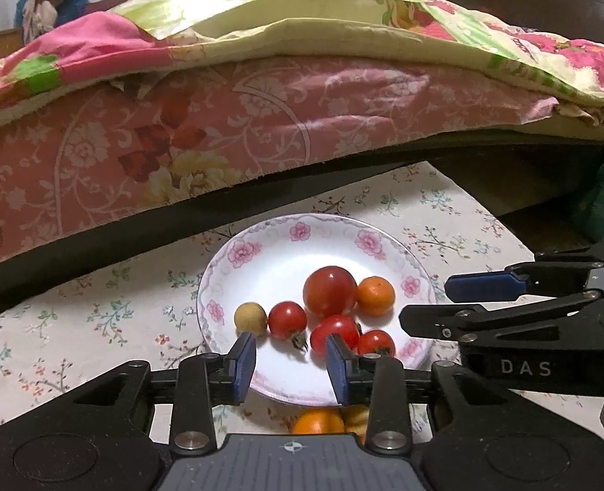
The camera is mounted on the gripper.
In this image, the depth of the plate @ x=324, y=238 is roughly 31.6 centimeters.
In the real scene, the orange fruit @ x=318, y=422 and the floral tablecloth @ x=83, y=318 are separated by 22.3 centimeters, point to point.
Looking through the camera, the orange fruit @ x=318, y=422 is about 18.1 centimeters away.
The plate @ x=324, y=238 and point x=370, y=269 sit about 5.3 centimeters from each other.
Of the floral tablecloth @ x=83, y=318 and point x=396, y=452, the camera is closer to point x=396, y=452.
